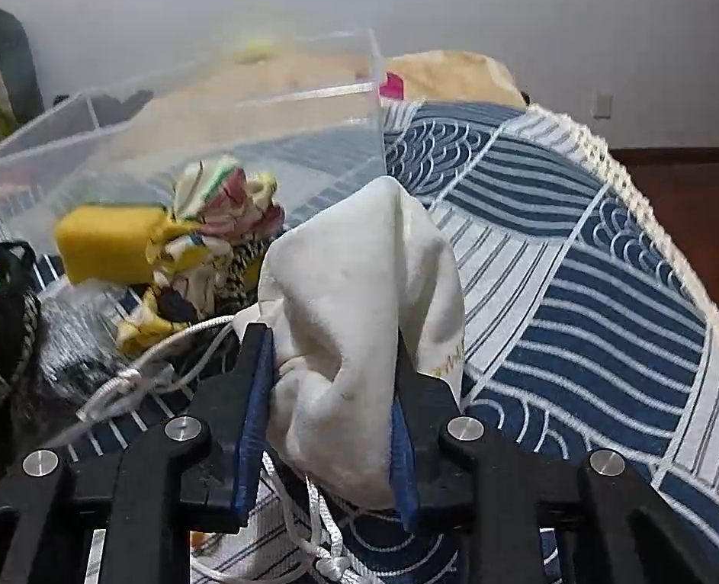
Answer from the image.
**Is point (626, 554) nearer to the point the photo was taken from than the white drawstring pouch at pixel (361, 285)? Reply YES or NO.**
YES

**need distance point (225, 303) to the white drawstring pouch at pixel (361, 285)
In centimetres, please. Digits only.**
8

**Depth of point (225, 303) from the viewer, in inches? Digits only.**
7

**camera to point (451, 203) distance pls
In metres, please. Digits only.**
0.23

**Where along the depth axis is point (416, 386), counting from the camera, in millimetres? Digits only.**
96

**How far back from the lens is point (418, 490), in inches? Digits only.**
3

